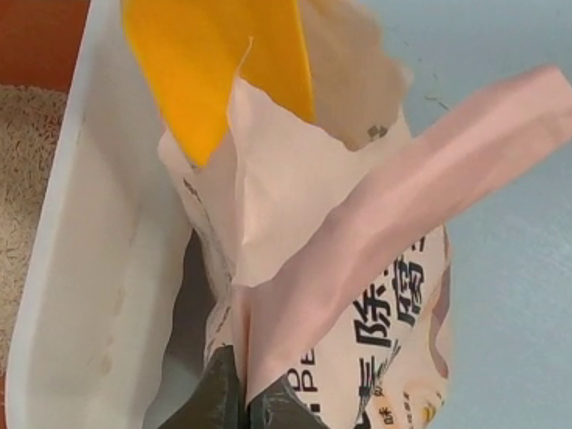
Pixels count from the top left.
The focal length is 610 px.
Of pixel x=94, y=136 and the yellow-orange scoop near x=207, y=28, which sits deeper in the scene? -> Pixel x=94, y=136 sits farther back.
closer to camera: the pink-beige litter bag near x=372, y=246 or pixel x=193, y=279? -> Looks like the pink-beige litter bag near x=372, y=246.
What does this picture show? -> A pale pink bag with dark printed characters stands open with a yellow-orange object in its top, seen from just above a dark gripper.
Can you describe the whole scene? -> An open pale pink bag with dark printed writing fills the middle of the view, with a yellow-orange object sticking into its top and dark gripper tips at the bottom edge. A long white raised edge runs down the left, with a speckled tan surface and a patch of reddish orange beyond it. A plain grey-blue surface lies to the right.
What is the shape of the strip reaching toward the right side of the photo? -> Long, flat band
